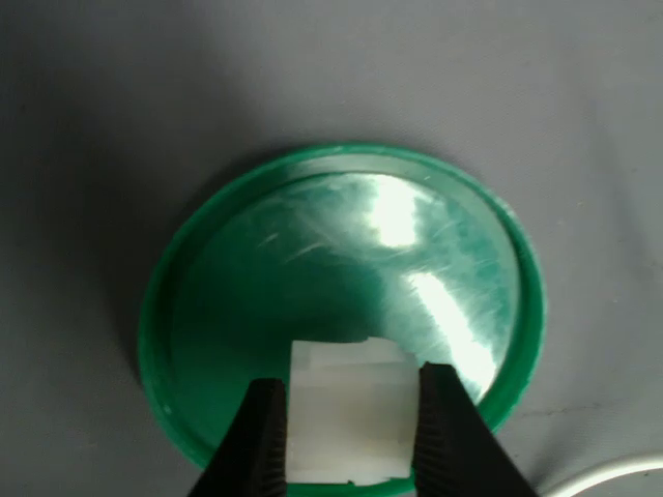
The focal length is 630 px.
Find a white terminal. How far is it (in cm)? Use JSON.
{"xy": [348, 408], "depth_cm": 11.4}
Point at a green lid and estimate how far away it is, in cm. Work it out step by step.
Pixel: (342, 311)
Endpoints: (140, 320), (539, 272)
Size in pixels = √((539 - 140)² + (320 - 272)²) = 402 px
Physical size ≈ 8.3 cm
Distance from the camera = focal length · physical size / size in pixels = 630 · 8.3 / 402 = 13.0 cm
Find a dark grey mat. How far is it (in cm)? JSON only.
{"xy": [94, 125], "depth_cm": 11.6}
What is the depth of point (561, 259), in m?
0.135
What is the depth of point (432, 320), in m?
0.134
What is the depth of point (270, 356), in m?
0.134
